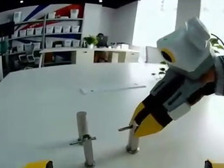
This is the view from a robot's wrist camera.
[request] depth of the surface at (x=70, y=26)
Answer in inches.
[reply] 182.4
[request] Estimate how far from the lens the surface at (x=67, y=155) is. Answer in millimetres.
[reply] 204
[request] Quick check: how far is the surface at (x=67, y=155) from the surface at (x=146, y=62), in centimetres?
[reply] 162.5
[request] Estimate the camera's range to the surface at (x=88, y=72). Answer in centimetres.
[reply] 77.5
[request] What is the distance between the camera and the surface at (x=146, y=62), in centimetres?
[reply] 168.5
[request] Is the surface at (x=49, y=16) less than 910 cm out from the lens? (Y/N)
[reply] Y
